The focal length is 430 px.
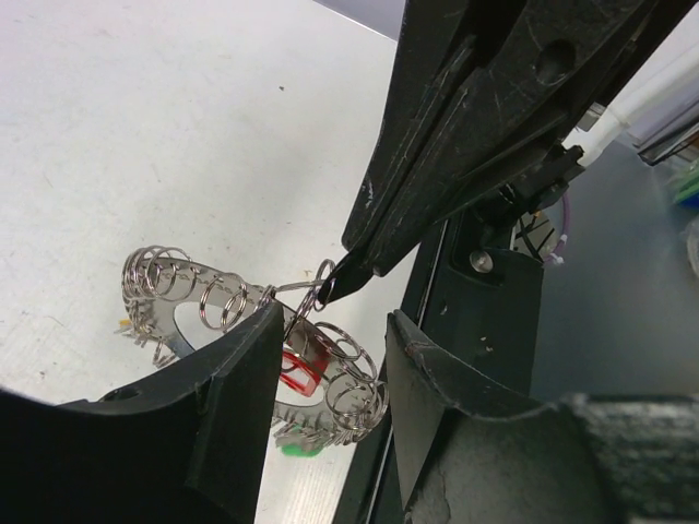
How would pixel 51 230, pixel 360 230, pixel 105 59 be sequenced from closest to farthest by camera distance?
pixel 360 230, pixel 51 230, pixel 105 59

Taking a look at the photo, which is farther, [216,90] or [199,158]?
[216,90]

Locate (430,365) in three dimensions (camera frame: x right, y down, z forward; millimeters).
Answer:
(18, 21, 93)

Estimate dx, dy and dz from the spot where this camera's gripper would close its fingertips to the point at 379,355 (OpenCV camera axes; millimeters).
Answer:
(38, 73, 289)

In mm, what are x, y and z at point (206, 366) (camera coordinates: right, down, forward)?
(-30, 21, 91)

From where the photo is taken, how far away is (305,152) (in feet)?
1.70

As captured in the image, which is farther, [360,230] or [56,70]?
[56,70]

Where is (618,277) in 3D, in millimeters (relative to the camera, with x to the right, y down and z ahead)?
(364, 15, 571)

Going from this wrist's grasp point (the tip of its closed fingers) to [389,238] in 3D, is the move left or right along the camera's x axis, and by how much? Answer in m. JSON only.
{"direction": "right", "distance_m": 0.018}

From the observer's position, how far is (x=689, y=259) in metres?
0.60

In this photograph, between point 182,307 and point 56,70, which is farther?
point 56,70

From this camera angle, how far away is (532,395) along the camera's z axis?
46.5cm

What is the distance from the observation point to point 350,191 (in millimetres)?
513

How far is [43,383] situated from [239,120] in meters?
0.34

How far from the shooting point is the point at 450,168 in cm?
11.7

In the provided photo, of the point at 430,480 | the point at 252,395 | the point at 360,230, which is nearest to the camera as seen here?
the point at 430,480

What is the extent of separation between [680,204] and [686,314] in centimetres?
19.7

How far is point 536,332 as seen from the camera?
501 millimetres

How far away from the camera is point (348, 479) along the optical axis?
0.38m

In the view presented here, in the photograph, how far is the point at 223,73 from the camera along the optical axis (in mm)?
536

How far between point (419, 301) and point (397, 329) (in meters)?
0.36

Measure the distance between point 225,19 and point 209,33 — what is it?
0.04 meters

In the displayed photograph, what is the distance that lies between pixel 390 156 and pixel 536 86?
0.138 ft

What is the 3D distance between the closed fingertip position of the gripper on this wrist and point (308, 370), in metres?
0.04

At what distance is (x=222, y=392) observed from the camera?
3.26 inches

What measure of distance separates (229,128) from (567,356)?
1.567ft

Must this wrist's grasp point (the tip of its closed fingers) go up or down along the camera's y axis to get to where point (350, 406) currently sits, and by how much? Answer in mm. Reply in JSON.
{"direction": "down", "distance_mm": 45}
